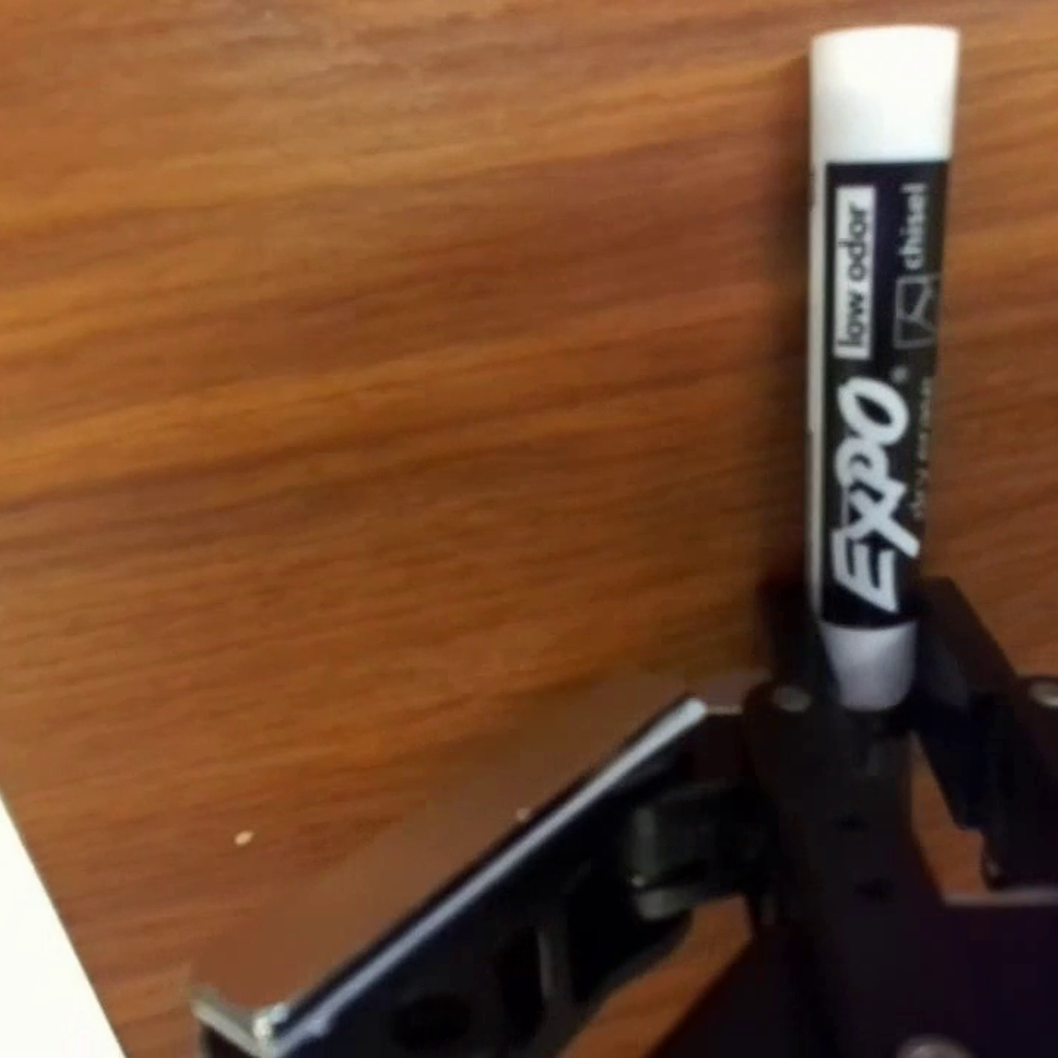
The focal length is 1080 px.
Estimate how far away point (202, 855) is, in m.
0.171
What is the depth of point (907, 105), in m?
0.124
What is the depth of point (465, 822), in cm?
10.5
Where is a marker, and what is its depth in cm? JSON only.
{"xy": [883, 71], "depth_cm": 12.3}
